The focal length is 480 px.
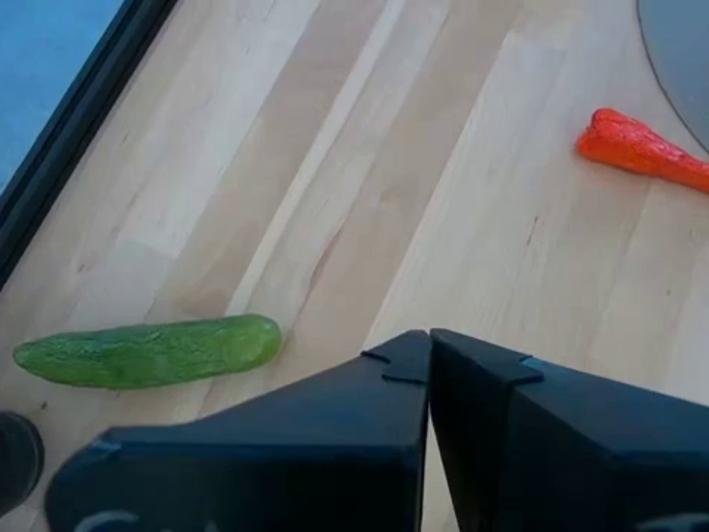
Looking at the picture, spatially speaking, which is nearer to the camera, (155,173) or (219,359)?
(219,359)

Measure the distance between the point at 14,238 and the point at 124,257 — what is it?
0.08 m

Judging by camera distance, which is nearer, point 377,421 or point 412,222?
point 377,421

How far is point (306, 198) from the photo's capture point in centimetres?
34.4

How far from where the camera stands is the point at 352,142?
13.81 inches

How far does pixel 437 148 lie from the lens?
0.35 m

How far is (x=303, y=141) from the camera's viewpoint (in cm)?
35.3

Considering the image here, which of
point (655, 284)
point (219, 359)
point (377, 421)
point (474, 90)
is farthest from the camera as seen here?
point (474, 90)

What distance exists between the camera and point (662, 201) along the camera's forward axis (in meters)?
0.33

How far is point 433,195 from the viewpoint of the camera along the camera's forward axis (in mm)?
339

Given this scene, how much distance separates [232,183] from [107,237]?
0.312 feet

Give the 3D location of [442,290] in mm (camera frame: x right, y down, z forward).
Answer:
(61, 17, 326)

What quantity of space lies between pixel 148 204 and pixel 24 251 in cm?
9.2

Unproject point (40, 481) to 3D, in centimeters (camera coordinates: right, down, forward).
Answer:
(-20.1, 13.8, 31.6)

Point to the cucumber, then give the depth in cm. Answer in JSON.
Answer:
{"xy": [145, 352], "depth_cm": 29.2}

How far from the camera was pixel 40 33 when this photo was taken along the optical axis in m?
0.38

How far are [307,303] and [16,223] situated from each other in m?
0.21

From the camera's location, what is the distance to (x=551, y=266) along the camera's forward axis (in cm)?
32.4
